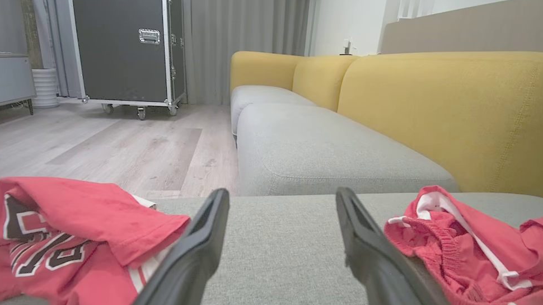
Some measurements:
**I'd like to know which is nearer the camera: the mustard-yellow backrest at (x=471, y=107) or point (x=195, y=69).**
The mustard-yellow backrest at (x=471, y=107)

